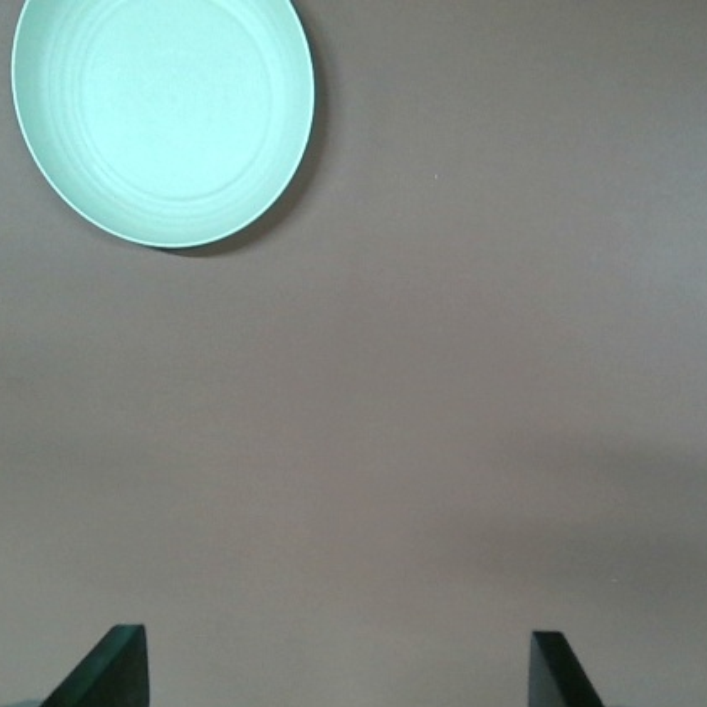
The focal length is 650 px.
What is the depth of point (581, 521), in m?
0.566
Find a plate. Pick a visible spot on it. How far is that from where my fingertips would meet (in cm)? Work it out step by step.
Where the fingertips would meet: pixel (344, 642), depth ≈ 16.4 cm
Plate: pixel (165, 109), depth ≈ 50.3 cm
Ahead = object depth − fingertip depth = 50.3 − 16.4 = 33.9 cm
Right of the fingertips ≈ -16.2 cm
Down from the fingertips ≈ -29.0 cm
Straight-line distance = √(ahead² + right² + down²) = √(33.9² + (-16.2)² + (-29.0)²) = 47.5 cm
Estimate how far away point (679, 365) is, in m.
0.535
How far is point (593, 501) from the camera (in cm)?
56.2
